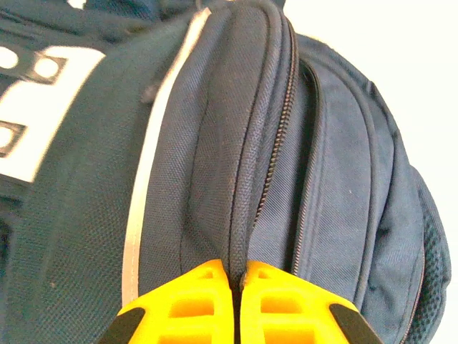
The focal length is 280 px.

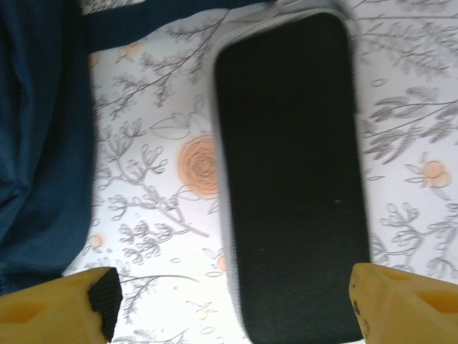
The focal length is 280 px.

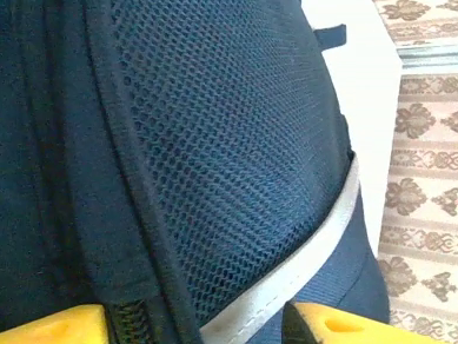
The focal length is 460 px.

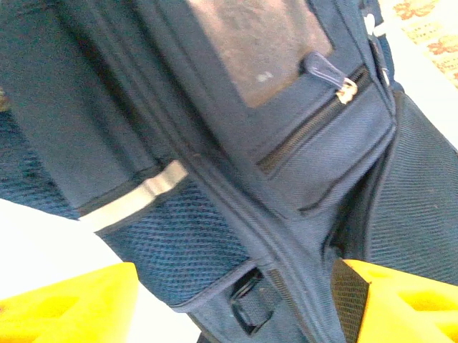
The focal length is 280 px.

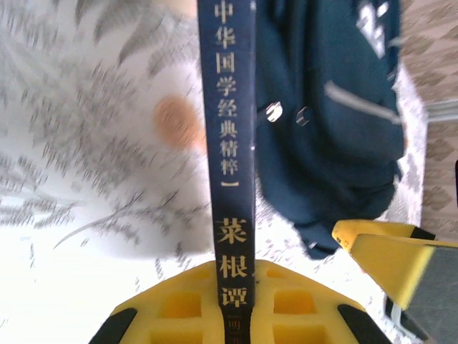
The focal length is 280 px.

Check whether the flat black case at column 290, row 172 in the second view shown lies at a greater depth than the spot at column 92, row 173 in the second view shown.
No.
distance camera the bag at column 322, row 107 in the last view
24.1 cm.
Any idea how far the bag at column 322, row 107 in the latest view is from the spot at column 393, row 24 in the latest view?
32.2 cm.
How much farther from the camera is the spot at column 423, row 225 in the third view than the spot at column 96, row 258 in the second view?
61.9 cm.
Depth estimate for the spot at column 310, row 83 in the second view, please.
14.7 cm.
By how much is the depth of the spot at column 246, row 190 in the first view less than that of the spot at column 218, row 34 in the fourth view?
4.7 cm.
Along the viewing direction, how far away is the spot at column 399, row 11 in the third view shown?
74.8 cm.
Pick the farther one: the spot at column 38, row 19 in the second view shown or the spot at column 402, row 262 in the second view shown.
The spot at column 402, row 262 in the second view shown.
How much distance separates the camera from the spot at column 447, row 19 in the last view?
53.7 cm.
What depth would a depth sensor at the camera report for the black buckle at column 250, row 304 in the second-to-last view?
17.4 cm.
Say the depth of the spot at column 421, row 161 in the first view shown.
23.1 cm.
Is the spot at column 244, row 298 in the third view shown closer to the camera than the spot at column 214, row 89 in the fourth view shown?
Yes.
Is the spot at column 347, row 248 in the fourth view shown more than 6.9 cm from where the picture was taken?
Yes.
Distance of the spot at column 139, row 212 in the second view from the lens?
18.9 cm.
